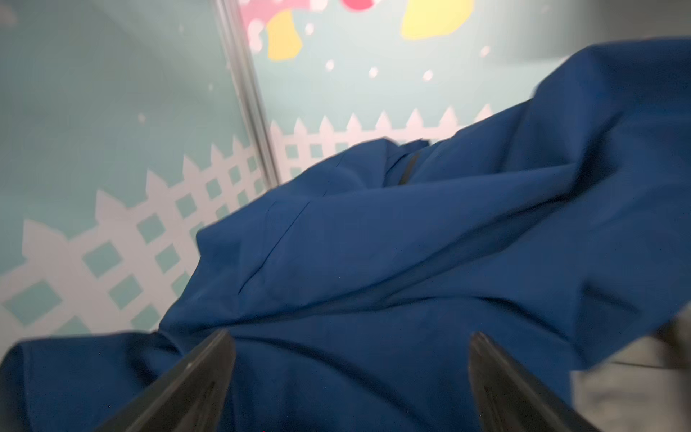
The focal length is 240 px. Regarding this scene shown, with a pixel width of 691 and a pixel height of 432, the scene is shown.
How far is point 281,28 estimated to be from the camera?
16.86 inches

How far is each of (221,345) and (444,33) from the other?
0.476m

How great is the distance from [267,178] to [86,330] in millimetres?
373

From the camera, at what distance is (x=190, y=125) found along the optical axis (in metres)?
0.383

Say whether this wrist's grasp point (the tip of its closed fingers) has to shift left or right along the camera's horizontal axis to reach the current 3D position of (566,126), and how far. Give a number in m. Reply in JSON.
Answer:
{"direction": "right", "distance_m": 0.162}

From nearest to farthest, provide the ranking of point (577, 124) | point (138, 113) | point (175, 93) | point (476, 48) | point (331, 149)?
point (577, 124), point (138, 113), point (175, 93), point (476, 48), point (331, 149)

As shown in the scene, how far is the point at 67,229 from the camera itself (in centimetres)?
24.8

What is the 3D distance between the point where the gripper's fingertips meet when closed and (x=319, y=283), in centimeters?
8.5

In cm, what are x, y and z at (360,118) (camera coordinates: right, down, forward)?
(2.3, -16.8, 47.3)

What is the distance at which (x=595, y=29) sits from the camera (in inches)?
13.62

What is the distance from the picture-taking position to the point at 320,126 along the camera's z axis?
498 millimetres

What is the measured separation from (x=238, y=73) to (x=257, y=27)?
82mm

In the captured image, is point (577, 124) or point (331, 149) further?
point (331, 149)

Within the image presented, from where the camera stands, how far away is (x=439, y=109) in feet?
1.430

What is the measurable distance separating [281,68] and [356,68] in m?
0.144

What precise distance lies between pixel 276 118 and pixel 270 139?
0.153ft

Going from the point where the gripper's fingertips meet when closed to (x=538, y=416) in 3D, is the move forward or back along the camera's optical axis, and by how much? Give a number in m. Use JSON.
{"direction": "back", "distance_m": 0.035}

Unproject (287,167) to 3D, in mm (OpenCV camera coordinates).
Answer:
(-142, -92, 557)

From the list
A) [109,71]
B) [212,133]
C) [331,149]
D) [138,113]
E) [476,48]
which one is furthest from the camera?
[331,149]

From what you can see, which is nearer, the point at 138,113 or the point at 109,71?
the point at 109,71

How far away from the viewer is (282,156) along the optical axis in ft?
1.795

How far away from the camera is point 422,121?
451 mm

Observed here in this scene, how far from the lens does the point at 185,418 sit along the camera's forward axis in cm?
7.0

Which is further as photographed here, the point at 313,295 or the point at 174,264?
the point at 174,264

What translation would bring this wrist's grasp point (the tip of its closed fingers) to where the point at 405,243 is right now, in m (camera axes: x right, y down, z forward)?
(0.040, -0.028, 0.078)

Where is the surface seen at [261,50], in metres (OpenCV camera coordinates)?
(-0.163, -0.279, 0.452)

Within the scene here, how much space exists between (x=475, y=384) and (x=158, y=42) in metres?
0.481
